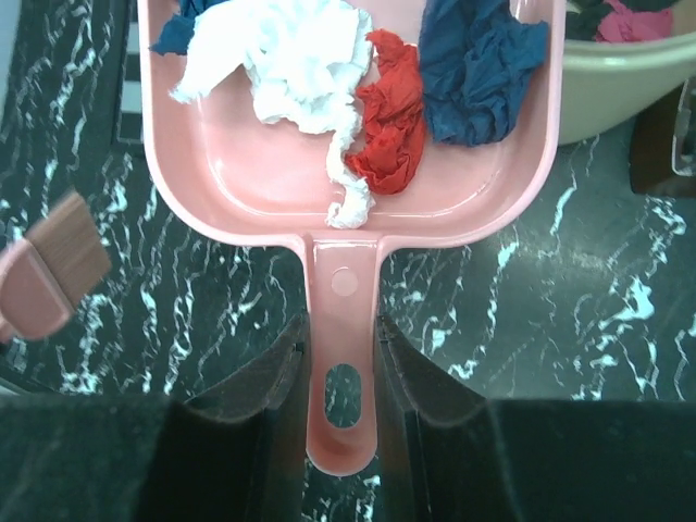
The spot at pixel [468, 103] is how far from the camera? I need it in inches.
5.9in

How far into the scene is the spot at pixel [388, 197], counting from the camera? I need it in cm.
16.5cm

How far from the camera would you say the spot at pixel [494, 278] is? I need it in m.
0.430m

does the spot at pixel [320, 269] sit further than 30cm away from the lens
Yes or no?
no

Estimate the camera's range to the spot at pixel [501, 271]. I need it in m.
0.427m

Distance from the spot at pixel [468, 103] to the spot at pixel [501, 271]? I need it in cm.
30.6cm

